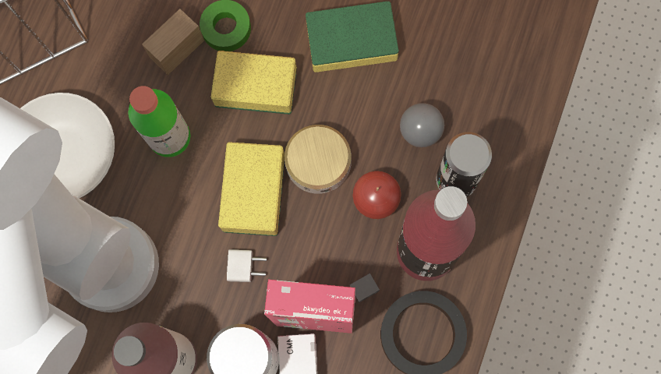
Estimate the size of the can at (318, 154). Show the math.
Real size ~ 8.8 cm
Endpoints: (318, 125), (318, 193)
Size in pixels = 193 - 125 = 68 px
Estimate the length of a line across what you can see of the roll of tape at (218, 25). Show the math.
Real size ~ 6.8 cm
Endpoints: (199, 25), (250, 25)
Size in pixels = 250 - 199 = 51 px
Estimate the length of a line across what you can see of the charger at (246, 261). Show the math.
Real size ~ 3.9 cm
Endpoints: (245, 281), (247, 250)
Size in pixels = sqrt((247 - 245)**2 + (281 - 250)**2) = 31 px
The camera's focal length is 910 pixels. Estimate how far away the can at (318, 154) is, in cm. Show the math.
Depth = focal length * real size / size in pixels = 910 * 8.8 / 68 = 117.8 cm
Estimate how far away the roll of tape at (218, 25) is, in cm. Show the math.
Depth = focal length * real size / size in pixels = 910 * 6.8 / 51 = 121.3 cm
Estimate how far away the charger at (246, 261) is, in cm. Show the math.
Depth = focal length * real size / size in pixels = 910 * 3.9 / 31 = 114.5 cm
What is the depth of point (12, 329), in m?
0.80
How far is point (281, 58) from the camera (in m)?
1.19
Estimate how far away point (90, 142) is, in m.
1.20
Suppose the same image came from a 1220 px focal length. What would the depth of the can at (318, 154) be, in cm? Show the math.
Depth = focal length * real size / size in pixels = 1220 * 8.8 / 68 = 157.9 cm
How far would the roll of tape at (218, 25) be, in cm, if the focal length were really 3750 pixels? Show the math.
Depth = focal length * real size / size in pixels = 3750 * 6.8 / 51 = 500.0 cm
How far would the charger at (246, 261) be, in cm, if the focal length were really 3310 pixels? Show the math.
Depth = focal length * real size / size in pixels = 3310 * 3.9 / 31 = 416.4 cm
